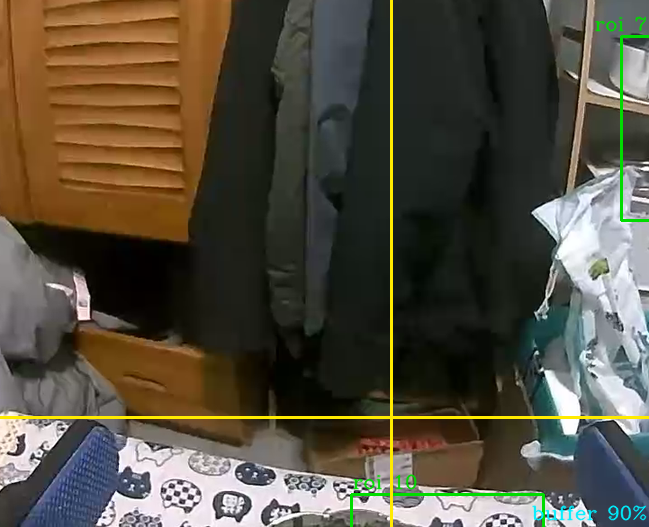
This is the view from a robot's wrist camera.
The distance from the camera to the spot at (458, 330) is 76.3 centimeters.
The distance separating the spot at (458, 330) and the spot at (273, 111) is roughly 39.2 centimeters.
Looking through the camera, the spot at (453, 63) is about 59.4 centimeters away.
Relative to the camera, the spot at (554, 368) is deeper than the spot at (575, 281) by 12.9 centimeters.
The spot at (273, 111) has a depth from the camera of 64.7 centimeters.
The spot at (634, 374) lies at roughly 66.5 centimeters from the camera.
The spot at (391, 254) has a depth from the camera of 63.3 centimeters.
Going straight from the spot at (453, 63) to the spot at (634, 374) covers 47.9 centimeters.
